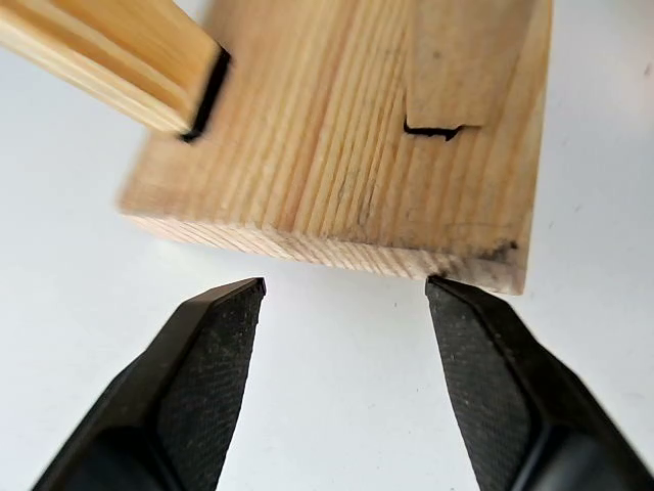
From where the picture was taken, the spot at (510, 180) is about 9.1 cm away.
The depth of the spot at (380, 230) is 9.8 cm.
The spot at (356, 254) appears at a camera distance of 10.8 cm.
